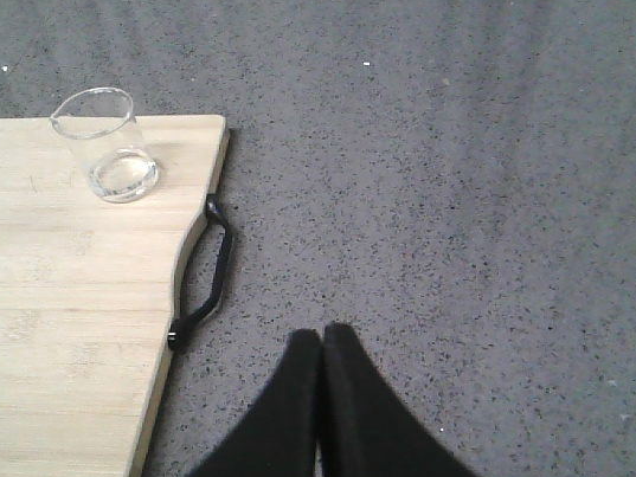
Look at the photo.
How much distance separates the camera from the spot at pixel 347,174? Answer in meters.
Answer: ~0.416 meters.
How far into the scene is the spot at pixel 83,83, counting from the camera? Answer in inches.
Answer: ~20.5 inches.
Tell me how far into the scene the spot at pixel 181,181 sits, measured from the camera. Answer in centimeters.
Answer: ~39.9 centimeters.
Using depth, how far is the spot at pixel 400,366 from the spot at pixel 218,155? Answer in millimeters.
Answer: ~202 millimeters.
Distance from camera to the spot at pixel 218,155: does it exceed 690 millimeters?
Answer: No.
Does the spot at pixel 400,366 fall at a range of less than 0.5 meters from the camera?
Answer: Yes.
